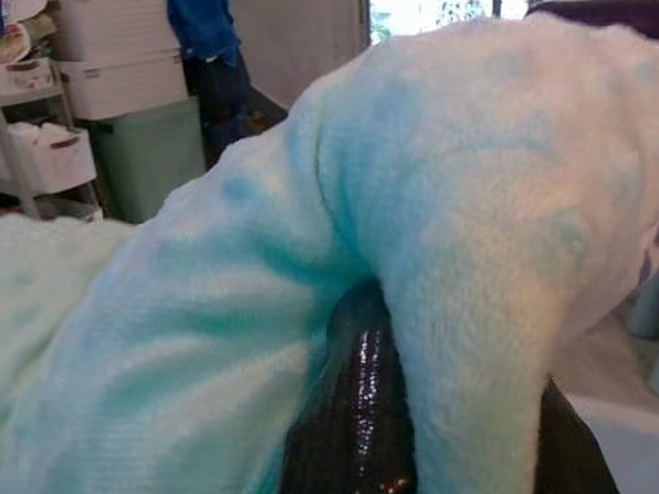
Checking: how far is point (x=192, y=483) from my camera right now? Maybe 8.3 cm.
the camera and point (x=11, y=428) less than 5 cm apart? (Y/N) N
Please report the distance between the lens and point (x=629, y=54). The camera is 11.4 cm from point (x=629, y=54).
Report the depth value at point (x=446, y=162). Roughly 7.4 cm from the viewpoint.
